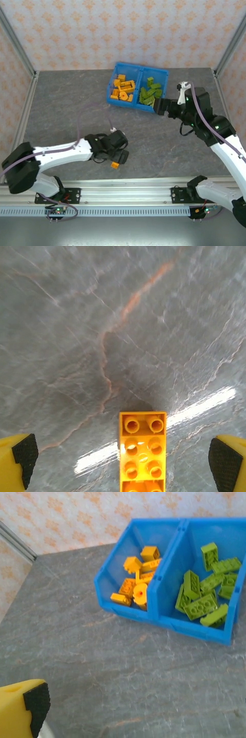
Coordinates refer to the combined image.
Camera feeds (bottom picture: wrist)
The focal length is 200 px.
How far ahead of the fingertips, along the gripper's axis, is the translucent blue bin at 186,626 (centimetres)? That'd be 26.4 centimetres.
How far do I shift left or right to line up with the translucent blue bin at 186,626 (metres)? 0.074 metres right to line up with the translucent blue bin at 186,626.
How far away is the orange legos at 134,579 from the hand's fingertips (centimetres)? approx 44.2 centimetres
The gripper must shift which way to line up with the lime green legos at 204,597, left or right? Right for the lime green legos at 204,597.
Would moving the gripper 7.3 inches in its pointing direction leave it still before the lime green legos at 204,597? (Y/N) Y
